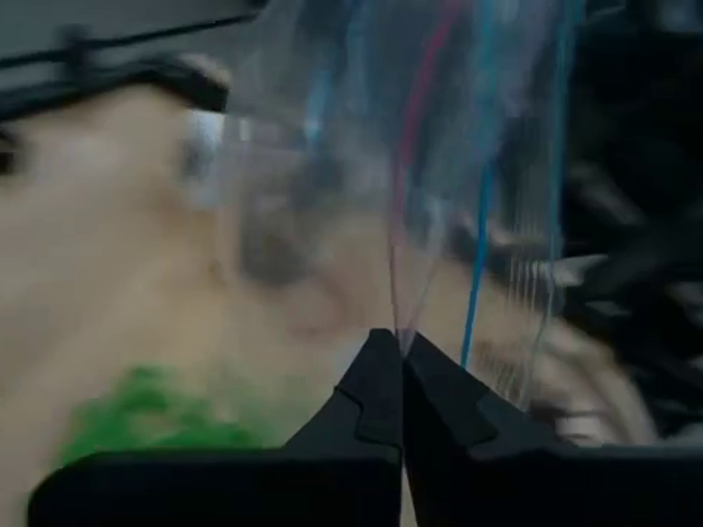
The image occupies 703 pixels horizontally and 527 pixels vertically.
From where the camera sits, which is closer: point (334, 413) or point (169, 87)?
point (334, 413)

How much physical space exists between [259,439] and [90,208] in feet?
0.743

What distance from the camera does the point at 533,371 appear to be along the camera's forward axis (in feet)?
1.681

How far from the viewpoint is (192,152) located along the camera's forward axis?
1.400ft

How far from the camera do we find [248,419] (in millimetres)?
298

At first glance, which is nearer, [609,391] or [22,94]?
[22,94]

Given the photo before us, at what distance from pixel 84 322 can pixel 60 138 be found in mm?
213

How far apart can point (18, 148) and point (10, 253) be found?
0.119 metres

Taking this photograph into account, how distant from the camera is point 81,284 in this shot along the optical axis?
1.029ft

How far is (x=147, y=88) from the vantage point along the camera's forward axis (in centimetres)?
56.7

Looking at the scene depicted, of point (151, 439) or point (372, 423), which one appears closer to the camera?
point (372, 423)

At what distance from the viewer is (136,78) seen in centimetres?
55.5

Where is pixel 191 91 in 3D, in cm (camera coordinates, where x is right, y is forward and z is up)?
(-19.7, 58.7, 21.2)

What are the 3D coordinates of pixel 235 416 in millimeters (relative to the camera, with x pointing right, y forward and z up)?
(-73, 296, -96)

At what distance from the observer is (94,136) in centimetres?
44.5

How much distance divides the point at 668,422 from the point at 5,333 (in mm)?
837

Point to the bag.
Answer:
(400, 163)

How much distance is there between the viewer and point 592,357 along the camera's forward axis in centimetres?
60.9
